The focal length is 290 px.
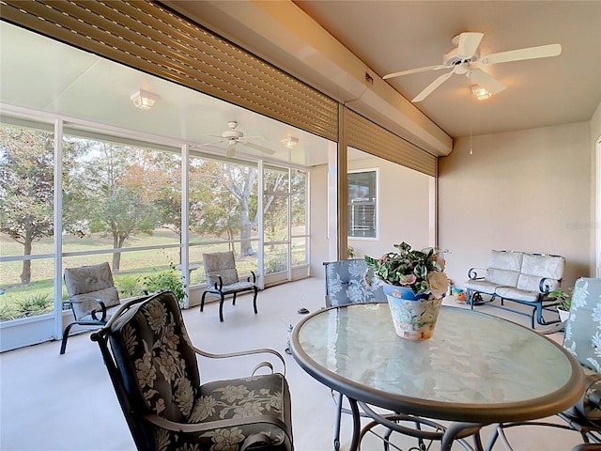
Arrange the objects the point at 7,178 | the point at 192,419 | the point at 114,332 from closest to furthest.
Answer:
the point at 114,332
the point at 192,419
the point at 7,178

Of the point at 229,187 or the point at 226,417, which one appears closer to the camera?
the point at 226,417

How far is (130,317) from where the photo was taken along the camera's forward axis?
1.22 m

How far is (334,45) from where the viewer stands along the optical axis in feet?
7.50

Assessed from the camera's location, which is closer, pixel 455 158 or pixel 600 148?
pixel 600 148

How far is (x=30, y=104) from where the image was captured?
316 cm

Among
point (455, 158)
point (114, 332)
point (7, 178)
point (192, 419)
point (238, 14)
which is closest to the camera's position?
point (114, 332)

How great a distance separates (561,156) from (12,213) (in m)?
7.23

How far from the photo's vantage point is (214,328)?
12.2ft

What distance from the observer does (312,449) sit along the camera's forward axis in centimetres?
175

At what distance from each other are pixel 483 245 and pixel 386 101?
3418 millimetres

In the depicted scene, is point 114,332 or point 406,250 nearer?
point 114,332

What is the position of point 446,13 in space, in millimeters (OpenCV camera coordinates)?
(991, -1437, 1979)

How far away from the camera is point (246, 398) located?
1.46m

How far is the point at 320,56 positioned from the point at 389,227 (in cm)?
446

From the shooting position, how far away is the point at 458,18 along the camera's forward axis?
6.64ft

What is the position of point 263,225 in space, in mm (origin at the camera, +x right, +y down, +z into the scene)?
(-764, -10, 6004)

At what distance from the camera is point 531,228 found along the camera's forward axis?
461 cm

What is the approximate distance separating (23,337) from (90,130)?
2.58 metres

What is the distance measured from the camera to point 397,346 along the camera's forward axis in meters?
1.44

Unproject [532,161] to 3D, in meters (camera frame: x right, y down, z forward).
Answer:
(3.63, -1.01, 4.56)

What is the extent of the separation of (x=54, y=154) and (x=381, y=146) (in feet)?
13.0

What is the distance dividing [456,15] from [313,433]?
116 inches
